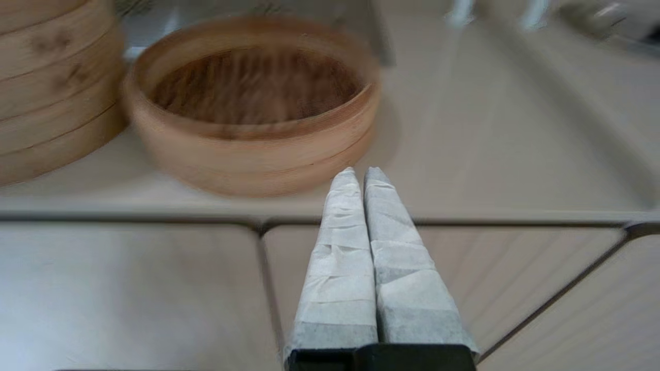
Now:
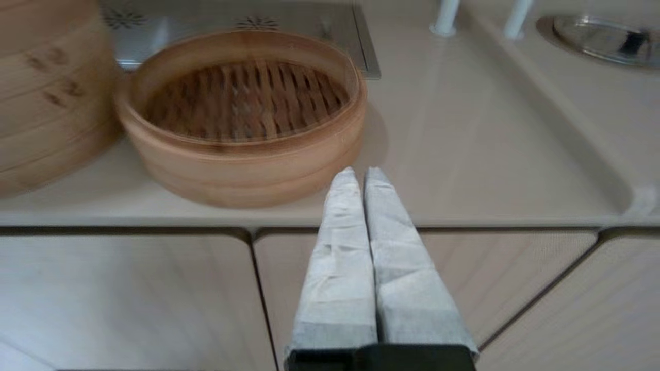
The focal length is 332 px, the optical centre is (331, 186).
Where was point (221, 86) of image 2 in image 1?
[231, 73]
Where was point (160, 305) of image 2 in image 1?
[166, 296]
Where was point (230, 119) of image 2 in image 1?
[239, 106]
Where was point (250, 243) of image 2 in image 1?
[259, 235]
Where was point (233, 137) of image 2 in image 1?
[242, 123]
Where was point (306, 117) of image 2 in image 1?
[317, 105]
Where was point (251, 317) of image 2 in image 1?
[258, 310]
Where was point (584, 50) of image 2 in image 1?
[608, 39]
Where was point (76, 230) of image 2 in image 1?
[80, 217]
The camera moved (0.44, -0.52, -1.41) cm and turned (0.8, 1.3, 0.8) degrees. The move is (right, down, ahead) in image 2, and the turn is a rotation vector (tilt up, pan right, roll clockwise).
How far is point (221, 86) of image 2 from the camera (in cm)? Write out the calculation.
Same point in image 1: (231, 73)
Lens distortion: small
With the camera's turn undone = (231, 73) rotated by (-0.8, -1.3, -0.8) degrees = (222, 79)
Parallax in y = 79 - 86 = -7 px, too small to triangulate
Depth by eye ~ 43.2 cm
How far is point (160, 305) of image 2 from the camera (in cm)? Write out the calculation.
Same point in image 1: (166, 296)
Lens distortion: small
With the camera's turn undone = (166, 296) rotated by (-0.8, -1.3, -0.8) degrees = (157, 305)
Parallax in x = 157 - 160 = -3 px, too small to triangulate
Depth by eye ~ 43.7 cm
